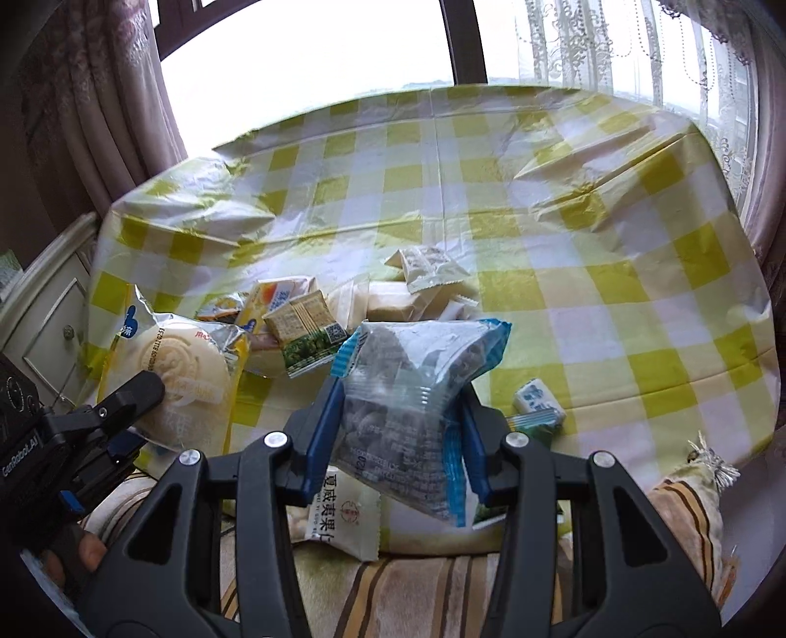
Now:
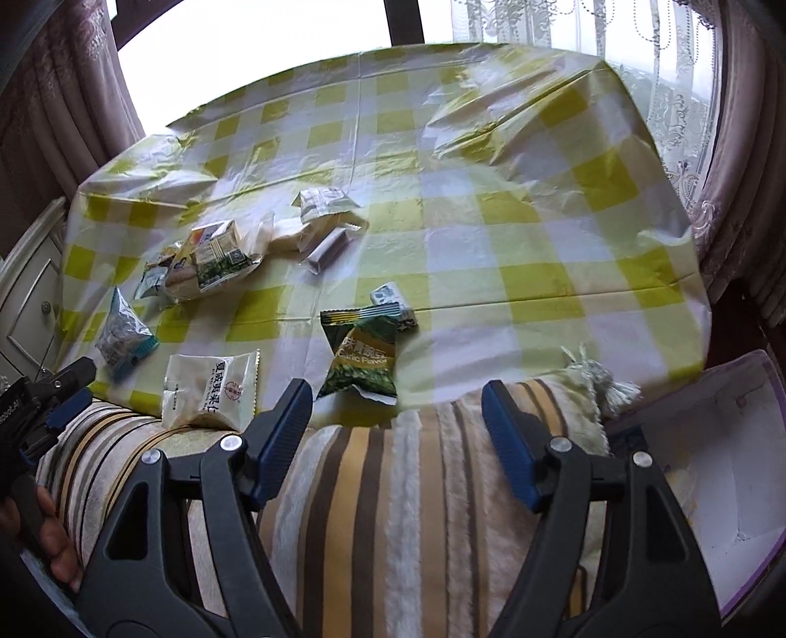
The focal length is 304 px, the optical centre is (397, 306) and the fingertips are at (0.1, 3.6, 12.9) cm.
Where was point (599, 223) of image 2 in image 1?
[697, 301]
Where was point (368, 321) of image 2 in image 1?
[530, 432]
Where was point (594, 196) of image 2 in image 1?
[692, 272]
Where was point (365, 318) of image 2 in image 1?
[524, 428]
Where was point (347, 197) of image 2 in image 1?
[454, 262]
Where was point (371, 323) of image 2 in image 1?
[533, 434]
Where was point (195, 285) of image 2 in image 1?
[276, 362]
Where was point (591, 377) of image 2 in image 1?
[713, 468]
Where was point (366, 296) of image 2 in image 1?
[507, 395]
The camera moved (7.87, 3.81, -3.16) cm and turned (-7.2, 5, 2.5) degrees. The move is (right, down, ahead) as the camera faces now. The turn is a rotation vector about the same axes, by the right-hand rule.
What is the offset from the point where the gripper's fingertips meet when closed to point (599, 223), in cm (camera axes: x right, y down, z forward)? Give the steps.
Same point in image 1: (697, 301)
Lens distortion: too large to triangulate
Depth by eye ≈ 23.3 cm
Right of the camera ≈ 19.1 cm
Down from the camera ≈ -7.9 cm
From the fingertips = (right, down, depth) − fingertips = (19.1, -7.9, 23.3) − (0.1, 3.6, 12.9) = (19.0, -11.5, 10.4) cm
Would closing now pinch that exact spot? no
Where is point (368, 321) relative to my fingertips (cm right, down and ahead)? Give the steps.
Same point in image 1: (530, 432)
Lens distortion: too large to triangulate
Depth by eye ≈ 18.6 cm
Right of the camera = (x − centre x) × depth / focal length = (368 − 397) × 18.6 / 304 = -1.8 cm
Down from the camera = (y − centre y) × depth / focal length = (321 − 306) × 18.6 / 304 = 0.9 cm
From the fingertips = (right, down, depth) − fingertips = (-1.8, 0.9, 18.6) − (0.1, 3.6, 12.9) = (-1.9, -2.7, 5.7) cm
Would closing now pinch that exact spot? no
